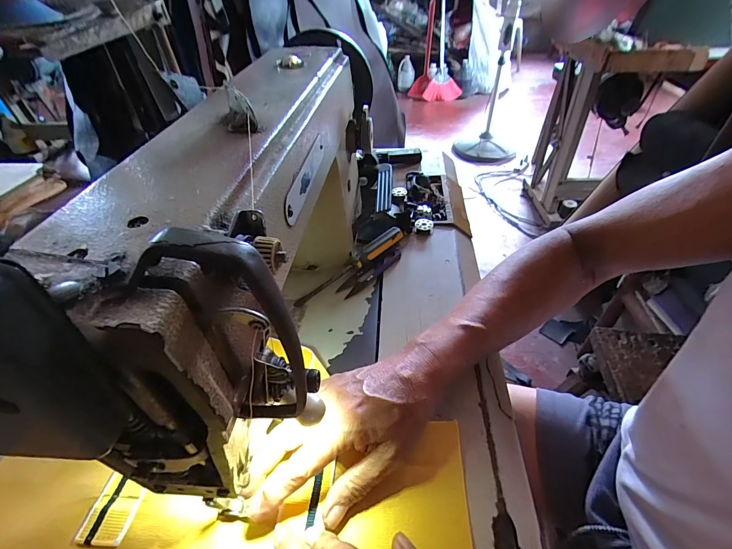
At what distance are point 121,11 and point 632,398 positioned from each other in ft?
3.236

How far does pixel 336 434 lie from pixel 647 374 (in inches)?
26.82

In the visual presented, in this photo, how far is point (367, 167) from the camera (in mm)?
520

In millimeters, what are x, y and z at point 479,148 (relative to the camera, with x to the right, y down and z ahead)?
(773, -858, 2413)

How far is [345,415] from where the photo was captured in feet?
0.778

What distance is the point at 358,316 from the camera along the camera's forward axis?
38.8 cm

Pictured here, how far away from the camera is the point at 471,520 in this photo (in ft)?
0.799

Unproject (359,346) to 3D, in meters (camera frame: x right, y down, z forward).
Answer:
(-0.006, 0.073, 0.359)

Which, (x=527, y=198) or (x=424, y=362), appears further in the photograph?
(x=527, y=198)

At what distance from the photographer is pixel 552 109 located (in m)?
1.932

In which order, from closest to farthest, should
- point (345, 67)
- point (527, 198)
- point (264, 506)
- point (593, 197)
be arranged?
point (264, 506) < point (345, 67) < point (593, 197) < point (527, 198)

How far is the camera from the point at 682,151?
0.949 m

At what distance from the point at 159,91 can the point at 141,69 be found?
4.6cm

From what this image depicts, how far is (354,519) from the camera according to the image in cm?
24.3

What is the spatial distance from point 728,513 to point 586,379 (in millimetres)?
605

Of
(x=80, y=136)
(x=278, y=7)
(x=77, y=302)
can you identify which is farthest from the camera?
(x=80, y=136)

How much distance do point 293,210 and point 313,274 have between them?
0.235 meters

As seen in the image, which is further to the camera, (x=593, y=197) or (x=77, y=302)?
(x=593, y=197)

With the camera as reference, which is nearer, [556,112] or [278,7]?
[278,7]

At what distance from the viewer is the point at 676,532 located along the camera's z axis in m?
0.279

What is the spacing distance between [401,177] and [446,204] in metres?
0.122

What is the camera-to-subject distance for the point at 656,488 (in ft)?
0.994

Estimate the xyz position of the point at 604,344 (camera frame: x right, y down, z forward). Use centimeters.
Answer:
(48.1, 14.1, 71.4)
